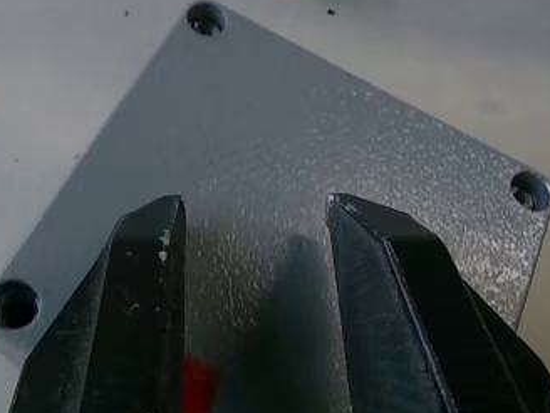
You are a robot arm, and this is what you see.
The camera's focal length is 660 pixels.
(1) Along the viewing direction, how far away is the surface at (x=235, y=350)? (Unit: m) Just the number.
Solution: 0.100
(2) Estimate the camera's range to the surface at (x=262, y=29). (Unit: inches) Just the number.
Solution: 4.9
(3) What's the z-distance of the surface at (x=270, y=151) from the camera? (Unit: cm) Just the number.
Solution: 11.5
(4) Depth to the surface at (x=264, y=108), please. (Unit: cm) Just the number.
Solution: 11.8
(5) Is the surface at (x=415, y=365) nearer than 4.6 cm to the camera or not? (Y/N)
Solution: N
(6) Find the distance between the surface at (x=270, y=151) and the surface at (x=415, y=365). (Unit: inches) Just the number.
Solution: 2.2
